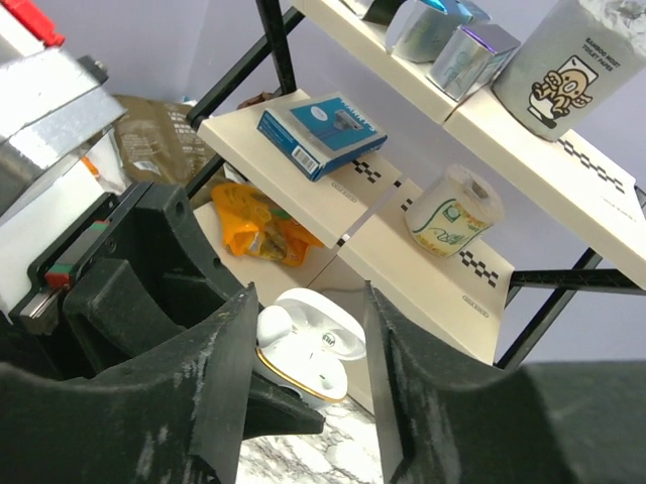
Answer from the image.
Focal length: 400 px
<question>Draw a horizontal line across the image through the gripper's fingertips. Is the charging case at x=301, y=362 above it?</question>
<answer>no</answer>
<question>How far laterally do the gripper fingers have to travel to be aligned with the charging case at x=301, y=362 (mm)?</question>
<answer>5 millimeters left</answer>
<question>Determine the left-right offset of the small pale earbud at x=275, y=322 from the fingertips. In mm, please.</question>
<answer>16 millimeters left</answer>
